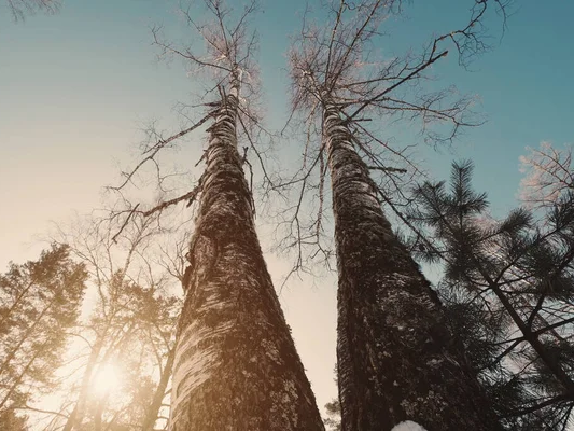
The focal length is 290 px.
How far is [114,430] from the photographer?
8.77 meters

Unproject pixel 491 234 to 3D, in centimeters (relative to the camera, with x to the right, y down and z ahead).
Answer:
(152, 14, 221)

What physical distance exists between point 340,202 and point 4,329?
15.9 meters

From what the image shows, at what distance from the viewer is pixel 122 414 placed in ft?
28.9

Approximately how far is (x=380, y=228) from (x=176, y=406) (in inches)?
59.7

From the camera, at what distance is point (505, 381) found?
68.5 inches

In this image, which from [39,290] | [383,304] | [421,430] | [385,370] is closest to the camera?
[421,430]

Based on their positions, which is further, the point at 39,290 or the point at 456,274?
the point at 39,290

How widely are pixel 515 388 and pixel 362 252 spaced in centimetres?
115

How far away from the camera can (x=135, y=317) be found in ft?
28.6

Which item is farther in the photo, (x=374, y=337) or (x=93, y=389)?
(x=93, y=389)

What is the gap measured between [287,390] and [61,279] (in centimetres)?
1622

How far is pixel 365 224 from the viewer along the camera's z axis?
199 cm

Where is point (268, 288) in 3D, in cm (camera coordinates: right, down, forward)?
(-10, 37, 145)

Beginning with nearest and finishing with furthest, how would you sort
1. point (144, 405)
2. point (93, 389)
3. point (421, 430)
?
point (421, 430) < point (93, 389) < point (144, 405)

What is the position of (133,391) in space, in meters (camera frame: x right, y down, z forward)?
(-5.25, 5.99, 9.47)

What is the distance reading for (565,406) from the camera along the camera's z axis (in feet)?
5.37

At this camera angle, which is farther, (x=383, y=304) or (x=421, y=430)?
(x=383, y=304)

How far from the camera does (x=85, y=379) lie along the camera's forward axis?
7.53m

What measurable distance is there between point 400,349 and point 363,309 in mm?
275

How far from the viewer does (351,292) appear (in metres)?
1.60

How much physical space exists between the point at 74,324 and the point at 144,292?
526cm

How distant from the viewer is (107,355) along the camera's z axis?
25.8 feet
